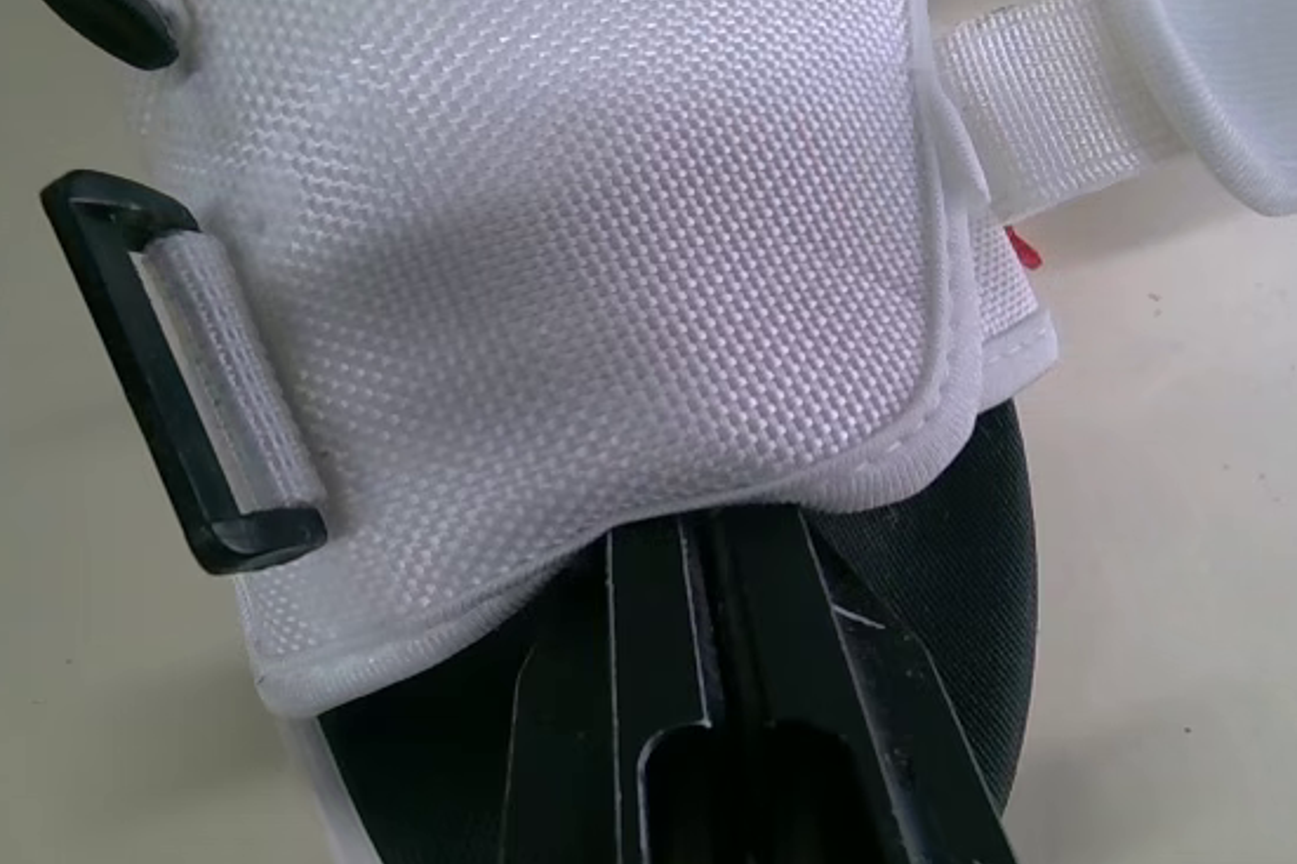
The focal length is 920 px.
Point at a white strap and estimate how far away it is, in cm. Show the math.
Position in the image: (1065, 121)
Endpoints: (1022, 4), (1093, 189)
Apparent span = √((1093 - 1022)² + (189 - 4)²) = 198 px
Actual span ≈ 2.1 cm
Distance from the camera = focal length × actual span / apparent span = 920 × 2.1 / 198 = 9.8 cm
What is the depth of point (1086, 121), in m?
0.095
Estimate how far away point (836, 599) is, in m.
0.072
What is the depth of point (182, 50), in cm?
7.8
